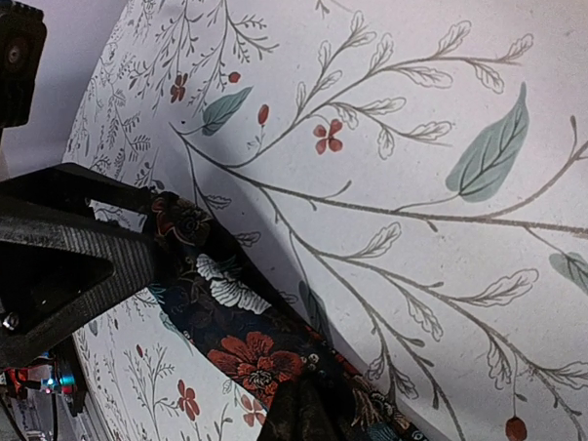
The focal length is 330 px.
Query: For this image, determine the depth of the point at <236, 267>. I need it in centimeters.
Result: 11.0 cm from the camera.
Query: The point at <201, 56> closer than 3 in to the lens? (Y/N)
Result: N
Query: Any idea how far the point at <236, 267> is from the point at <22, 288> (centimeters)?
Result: I'd say 8.2 cm.
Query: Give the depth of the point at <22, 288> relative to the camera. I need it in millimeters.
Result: 92 mm, roughly.
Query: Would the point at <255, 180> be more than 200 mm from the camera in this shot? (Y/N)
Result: N
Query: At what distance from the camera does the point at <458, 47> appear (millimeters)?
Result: The camera is 79 mm from the point at <458, 47>.
